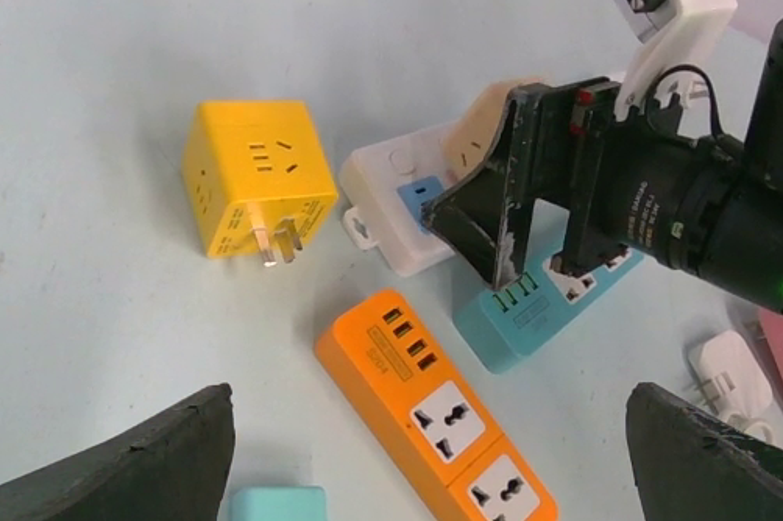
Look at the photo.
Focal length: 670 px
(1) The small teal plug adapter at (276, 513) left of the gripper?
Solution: yes
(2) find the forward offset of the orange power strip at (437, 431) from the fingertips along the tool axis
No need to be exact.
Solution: about 10 cm
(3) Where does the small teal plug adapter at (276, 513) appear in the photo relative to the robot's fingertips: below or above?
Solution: below
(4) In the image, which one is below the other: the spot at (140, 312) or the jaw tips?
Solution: the jaw tips
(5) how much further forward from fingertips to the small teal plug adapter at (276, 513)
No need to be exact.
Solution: about 4 cm
